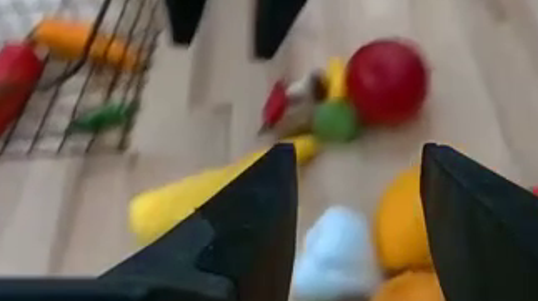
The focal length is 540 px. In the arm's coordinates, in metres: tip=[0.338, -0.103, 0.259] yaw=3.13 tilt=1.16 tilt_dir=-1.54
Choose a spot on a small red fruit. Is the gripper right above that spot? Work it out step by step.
Small red fruit: at (385, 65)
Going straight down, the gripper lands: below the picture
Offset right in the picture ≈ 0.025 m
Offset up in the picture ≈ 0.239 m
Picture right, in the arm's axes = (cos(yaw), sin(yaw)) = (cos(3.13), sin(3.13)) = (-1.000, 0.012)
Picture up, in the arm's axes = (-sin(yaw), cos(yaw)) = (-0.012, -1.000)
Move = offset right * picture right + offset up * picture up = 0.025 * (-1.000, 0.012) + 0.239 * (-0.012, -1.000) = (-0.028, -0.239) m
Target = tip + move = (0.338, -0.103) + (-0.028, -0.239) = (0.310, -0.342) m
Length of the move = sqrt((-0.028)^2 + (-0.239)^2) = 0.241 m
Lined up (within 0.02 m)? 0.241 >= 0.02, so no
